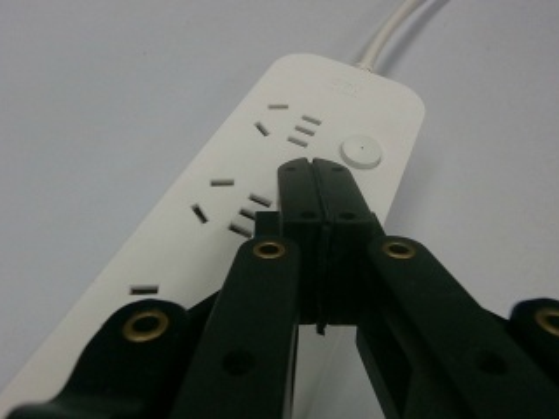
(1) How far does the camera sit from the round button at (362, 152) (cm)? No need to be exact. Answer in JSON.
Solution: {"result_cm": 14}
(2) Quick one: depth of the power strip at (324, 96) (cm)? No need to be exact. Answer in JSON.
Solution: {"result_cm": 15}
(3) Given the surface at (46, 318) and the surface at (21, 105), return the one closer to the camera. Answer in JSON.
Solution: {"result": "surface at (46, 318)"}
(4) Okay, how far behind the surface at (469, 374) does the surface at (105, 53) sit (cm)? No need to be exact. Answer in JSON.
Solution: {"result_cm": 17}
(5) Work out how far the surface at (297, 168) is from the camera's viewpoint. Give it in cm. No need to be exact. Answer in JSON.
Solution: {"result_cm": 11}
